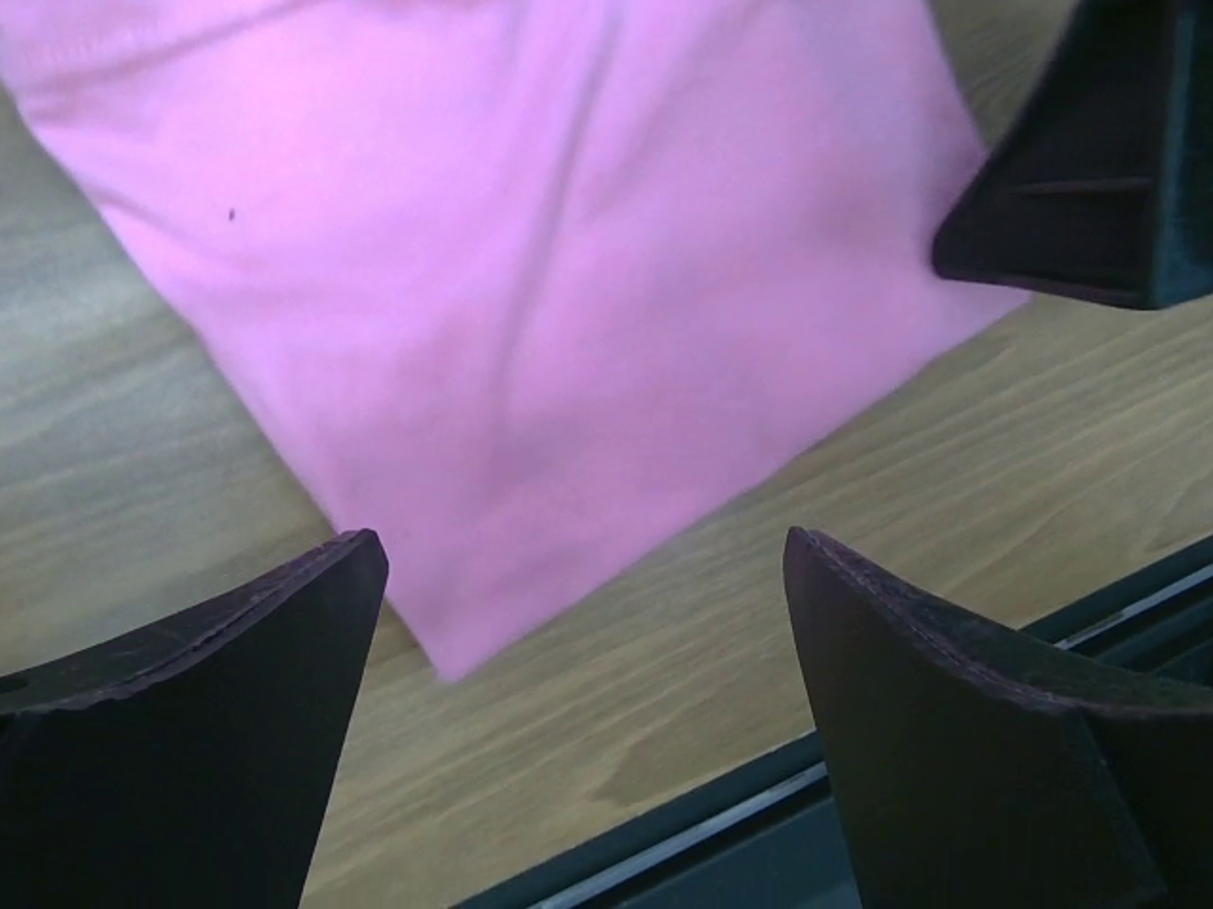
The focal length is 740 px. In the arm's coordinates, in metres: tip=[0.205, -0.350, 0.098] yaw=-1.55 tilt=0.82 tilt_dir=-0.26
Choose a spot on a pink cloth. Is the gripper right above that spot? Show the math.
Pink cloth: at (537, 269)
Going straight down, the gripper lands at: (519, 490)
Offset right in the image ≈ 0.006 m
Offset up in the image ≈ 0.065 m
Image right, in the arm's axes = (cos(yaw), sin(yaw)) = (cos(-1.55), sin(-1.55)) = (0.021, -1.000)
Image up, in the arm's axes = (-sin(yaw), cos(yaw)) = (1.000, 0.021)
Move = offset right * image right + offset up * image up = 0.006 * (0.021, -1.000) + 0.065 * (1.000, 0.021) = (0.065, -0.005) m
Goal = tip + move = (0.205, -0.350) + (0.065, -0.005) = (0.270, -0.355) m
Distance to move = sqrt(0.065^2 + (-0.005)^2) = 0.065 m
Lined up (within 0.02 m)? 0.065 >= 0.02, so no
